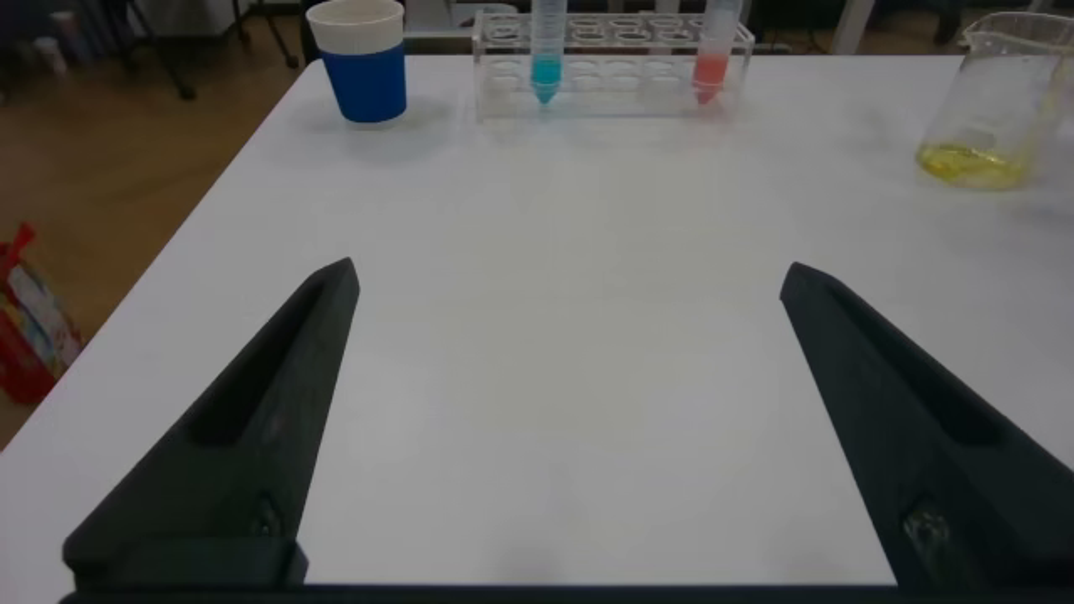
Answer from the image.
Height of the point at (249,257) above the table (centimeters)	0.0
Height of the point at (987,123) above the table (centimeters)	5.2
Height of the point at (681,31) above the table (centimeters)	5.7
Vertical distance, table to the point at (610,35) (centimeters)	5.3
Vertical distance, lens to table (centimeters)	22.6
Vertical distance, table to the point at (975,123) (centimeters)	4.9
